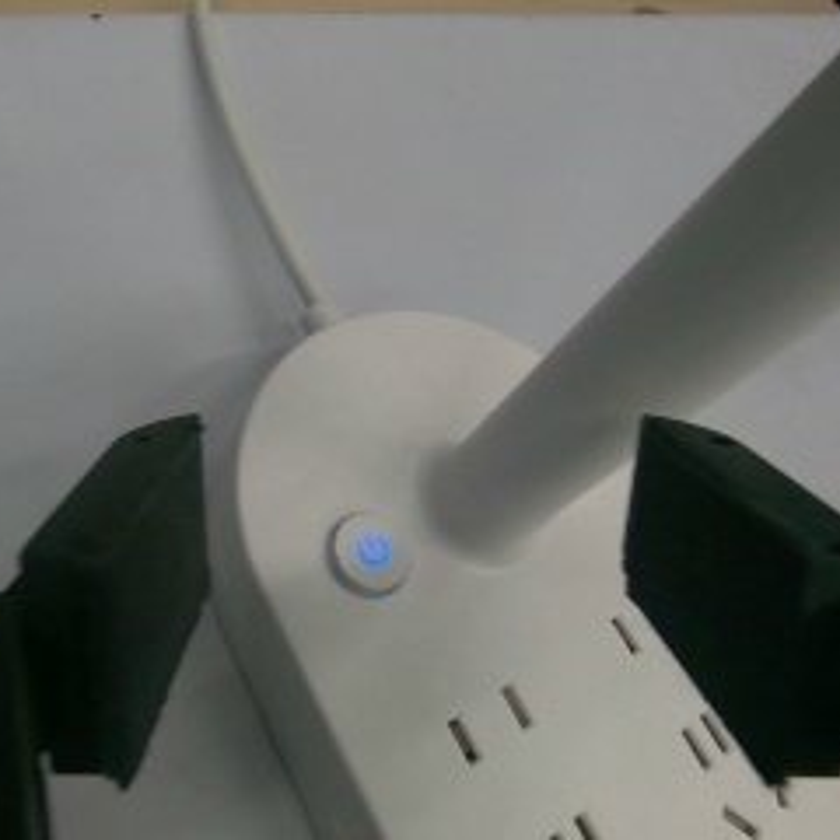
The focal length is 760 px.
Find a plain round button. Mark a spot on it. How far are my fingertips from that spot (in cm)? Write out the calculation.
Where the fingertips would meet: at (415, 470), depth ≈ 11.4 cm
Plain round button: at (369, 547), depth ≈ 14.1 cm
Forward = object depth − fingertip depth = 14.1 − 11.4 = 2.7 cm
Right of the fingertips ≈ -0.6 cm
Down from the fingertips ≈ 1.6 cm
Straight-line distance = √(forward² + right² + down²) = √(2.7² + (-0.6)² + 1.6²) = 3.2 cm
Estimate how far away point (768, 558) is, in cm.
7.3
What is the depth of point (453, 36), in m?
0.306
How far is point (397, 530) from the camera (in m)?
0.145
